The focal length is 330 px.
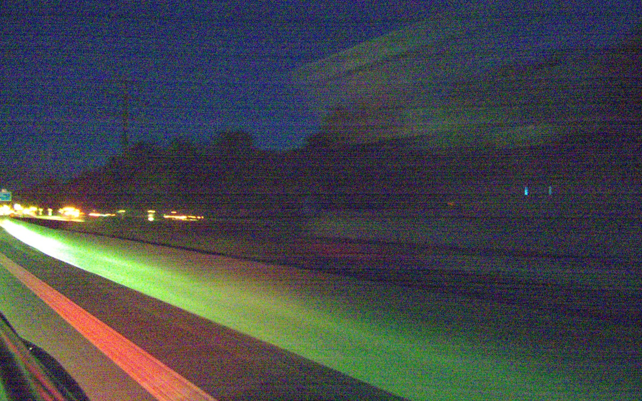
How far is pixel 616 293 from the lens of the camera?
7.65 feet

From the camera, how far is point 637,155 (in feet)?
61.0

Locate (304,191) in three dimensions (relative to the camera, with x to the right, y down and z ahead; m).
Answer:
(-1.20, -0.77, 35.55)

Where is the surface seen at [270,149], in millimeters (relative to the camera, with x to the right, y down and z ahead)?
(-6880, -7251, 50066)

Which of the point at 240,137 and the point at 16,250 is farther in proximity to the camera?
the point at 240,137

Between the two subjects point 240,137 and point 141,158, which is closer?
point 240,137

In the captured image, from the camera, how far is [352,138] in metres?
41.0

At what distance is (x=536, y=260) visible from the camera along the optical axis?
2.65 m

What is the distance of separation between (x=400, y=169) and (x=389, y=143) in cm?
962

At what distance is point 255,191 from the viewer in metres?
43.1

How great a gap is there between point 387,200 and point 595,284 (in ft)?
81.4

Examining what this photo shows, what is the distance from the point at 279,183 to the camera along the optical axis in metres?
39.9

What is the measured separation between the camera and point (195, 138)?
61.4 meters

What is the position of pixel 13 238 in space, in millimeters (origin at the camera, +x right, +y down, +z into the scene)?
(-15077, 1918, 16648)

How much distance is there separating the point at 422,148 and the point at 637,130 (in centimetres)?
1330

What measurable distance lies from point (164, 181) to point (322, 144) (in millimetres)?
26806

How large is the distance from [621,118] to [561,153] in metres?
3.98

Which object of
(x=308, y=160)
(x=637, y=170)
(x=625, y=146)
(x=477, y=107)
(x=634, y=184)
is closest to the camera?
(x=477, y=107)

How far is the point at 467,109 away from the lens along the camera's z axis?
367 centimetres

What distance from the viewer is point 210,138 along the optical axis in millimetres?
59943

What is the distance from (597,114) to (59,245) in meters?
29.5

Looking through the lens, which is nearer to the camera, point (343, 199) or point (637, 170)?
point (637, 170)

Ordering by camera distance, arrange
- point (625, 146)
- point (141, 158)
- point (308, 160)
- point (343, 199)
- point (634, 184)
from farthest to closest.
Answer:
1. point (141, 158)
2. point (308, 160)
3. point (343, 199)
4. point (625, 146)
5. point (634, 184)
